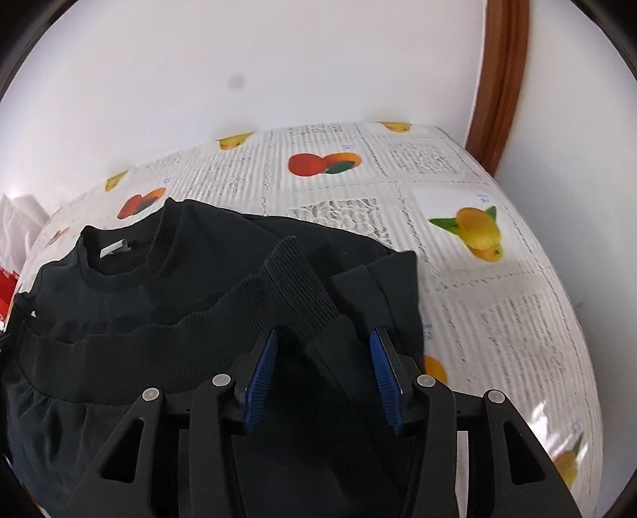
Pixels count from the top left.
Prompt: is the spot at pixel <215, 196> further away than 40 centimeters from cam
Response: No

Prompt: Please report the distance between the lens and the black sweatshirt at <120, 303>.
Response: Roughly 16.2 centimeters

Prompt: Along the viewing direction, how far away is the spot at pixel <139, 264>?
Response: Roughly 18.5 centimeters

